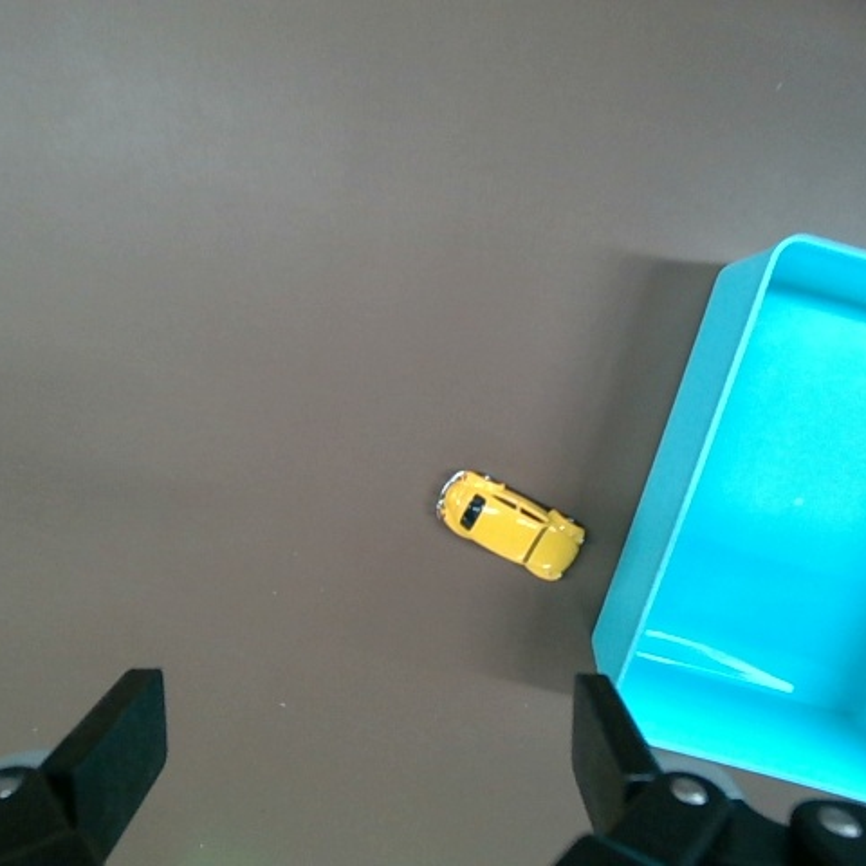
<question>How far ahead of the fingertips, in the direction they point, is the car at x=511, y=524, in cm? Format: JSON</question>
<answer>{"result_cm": 32.5}</answer>
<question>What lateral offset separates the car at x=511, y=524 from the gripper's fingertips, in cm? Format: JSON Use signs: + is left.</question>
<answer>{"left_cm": -7.7}</answer>
